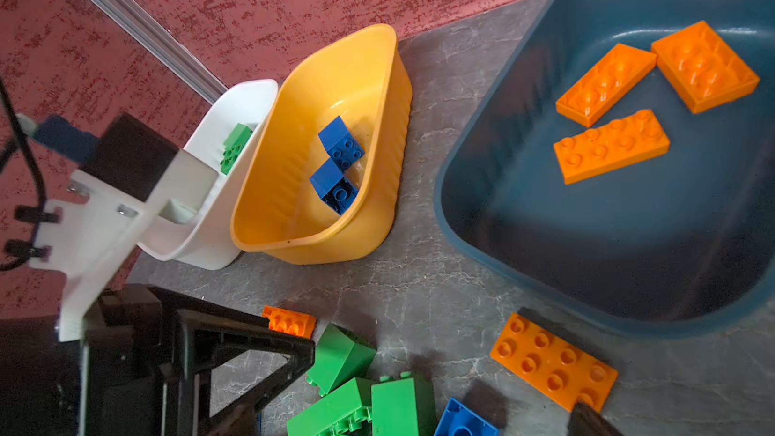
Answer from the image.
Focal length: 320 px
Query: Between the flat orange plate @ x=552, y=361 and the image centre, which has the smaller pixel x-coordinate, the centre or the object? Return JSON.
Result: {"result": "the centre"}
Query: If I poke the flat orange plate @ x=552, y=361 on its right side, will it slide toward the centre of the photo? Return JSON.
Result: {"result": "yes"}
